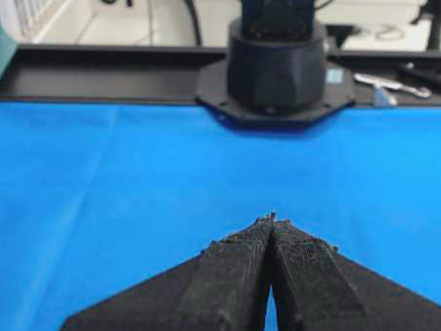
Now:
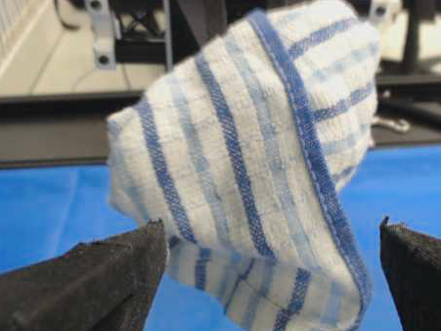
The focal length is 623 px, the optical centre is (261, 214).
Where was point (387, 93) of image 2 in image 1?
[411, 64]
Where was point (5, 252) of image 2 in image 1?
[47, 168]
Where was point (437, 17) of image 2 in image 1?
out of view
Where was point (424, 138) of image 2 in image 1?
out of view
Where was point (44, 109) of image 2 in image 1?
[85, 57]
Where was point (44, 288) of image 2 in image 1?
on the gripper
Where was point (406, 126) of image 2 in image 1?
[427, 93]
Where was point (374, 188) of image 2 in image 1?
[394, 140]
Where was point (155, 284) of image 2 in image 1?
on the gripper
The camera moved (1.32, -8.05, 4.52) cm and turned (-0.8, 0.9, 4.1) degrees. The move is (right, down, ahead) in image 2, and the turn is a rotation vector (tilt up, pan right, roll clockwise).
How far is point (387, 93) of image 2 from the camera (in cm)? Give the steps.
Match in image 1: (411, 64)
Lens distortion: small
Without the rotation = (411, 64) rotated by (0.8, -0.9, -4.1) degrees = (390, 45)
Disparity in y = 45 − 93 = -48 px
Pixels from centre = 45 − 214 = -169 px
Depth = (focal length × move down − pixels from centre × move ahead) / disparity = (623 × (-8.05) − (-169) × 4.52) / (-48) = (-5015.15 − (-763.88)) / (-48) = -4251.27 / (-48) = 88.6 cm
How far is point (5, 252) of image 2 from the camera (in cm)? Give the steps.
Match in image 1: (47, 168)
Lens distortion: small
Without the rotation = (47, 168) rotated by (0.8, -0.9, -4.1) degrees = (33, 175)
Disparity in y = 175 − 252 = -77 px
Pixels from centre = 175 − 214 = -39 px
Depth = (focal length × move down − pixels from centre × move ahead) / disparity = (623 × (-8.05) − (-39) × 4.52) / (-77) = (-5015.15 − (-176.28)) / (-77) = -4838.87 / (-77) = 62.8 cm
